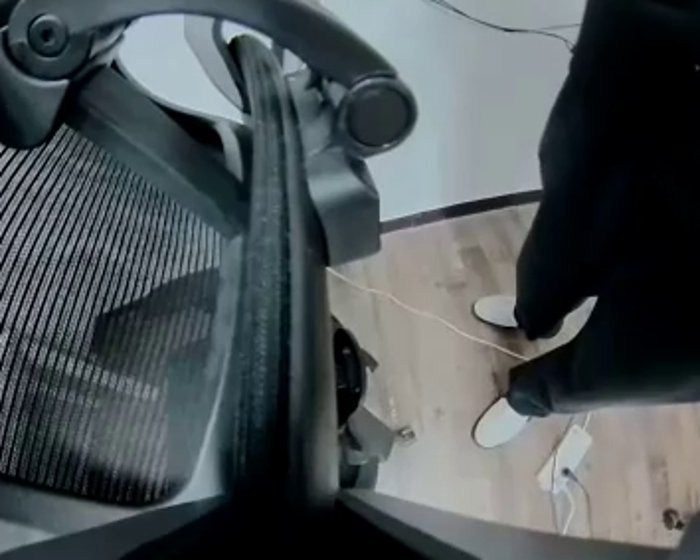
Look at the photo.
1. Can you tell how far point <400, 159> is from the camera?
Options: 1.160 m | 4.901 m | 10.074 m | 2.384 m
1.160 m
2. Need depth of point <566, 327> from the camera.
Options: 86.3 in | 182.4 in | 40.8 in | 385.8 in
40.8 in
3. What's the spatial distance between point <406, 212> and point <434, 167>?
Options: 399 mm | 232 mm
232 mm
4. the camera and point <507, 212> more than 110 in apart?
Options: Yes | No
No
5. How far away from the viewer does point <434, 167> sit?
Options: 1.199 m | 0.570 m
1.199 m
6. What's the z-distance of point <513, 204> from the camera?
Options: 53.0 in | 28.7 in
53.0 in
